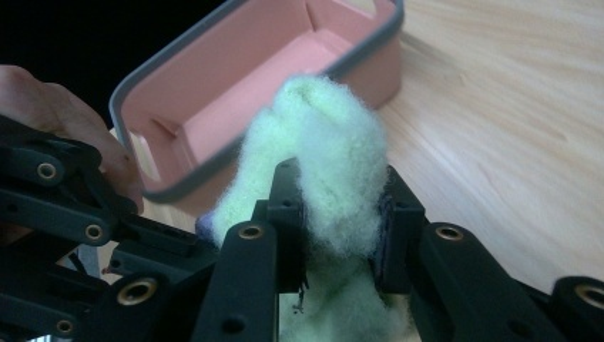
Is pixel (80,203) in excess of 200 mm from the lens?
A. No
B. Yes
A
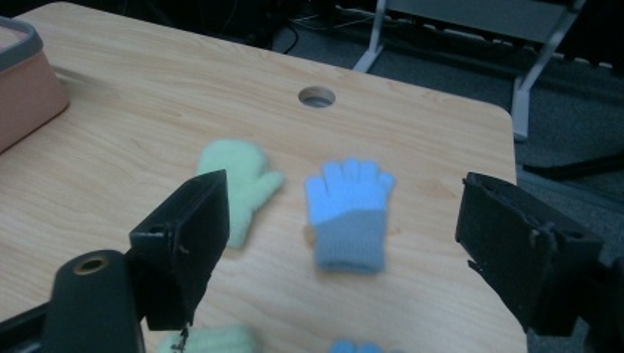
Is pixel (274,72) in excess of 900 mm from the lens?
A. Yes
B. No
B
